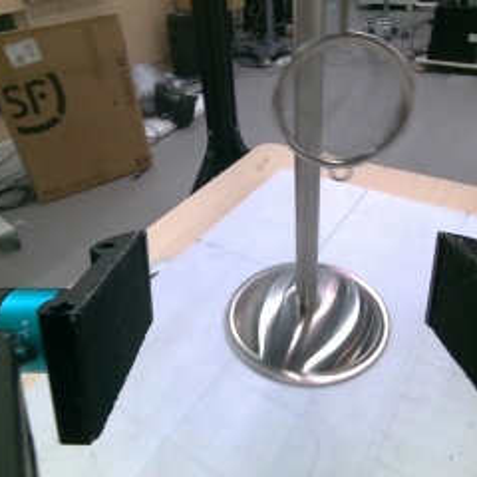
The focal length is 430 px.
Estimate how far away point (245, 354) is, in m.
0.363
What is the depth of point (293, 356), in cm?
35.4
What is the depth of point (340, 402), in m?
0.325
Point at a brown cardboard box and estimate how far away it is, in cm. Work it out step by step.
Pixel: (56, 66)
Endpoints: (7, 121), (131, 80)
Size in the image = √((131 − 7)² + (121 − 80)²) = 131 px
Actual size ≈ 49.4 cm
Distance from the camera = focal length × actual size / size in the image = 430 × 49.4 / 131 = 162.2 cm
